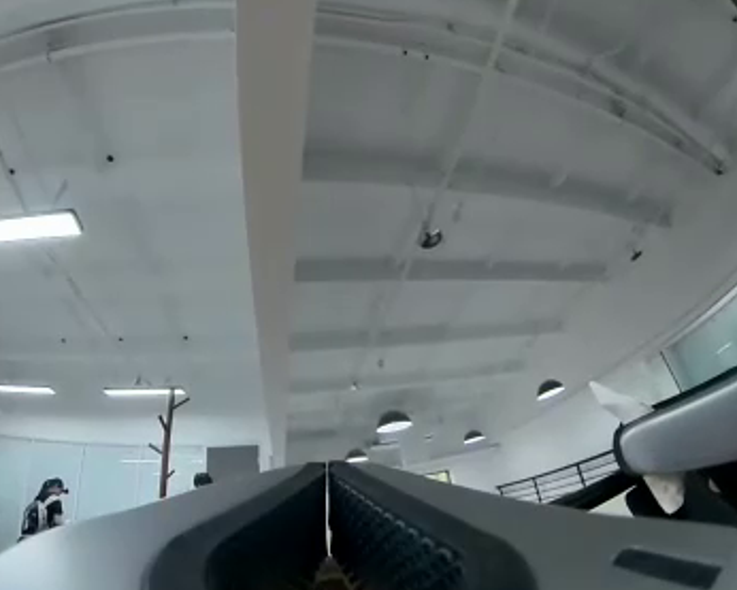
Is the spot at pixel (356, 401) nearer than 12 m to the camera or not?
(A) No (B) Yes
B
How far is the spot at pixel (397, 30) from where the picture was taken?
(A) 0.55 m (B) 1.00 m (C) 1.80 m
C
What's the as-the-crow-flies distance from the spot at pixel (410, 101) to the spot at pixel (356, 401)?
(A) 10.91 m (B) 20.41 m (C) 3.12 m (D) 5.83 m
D
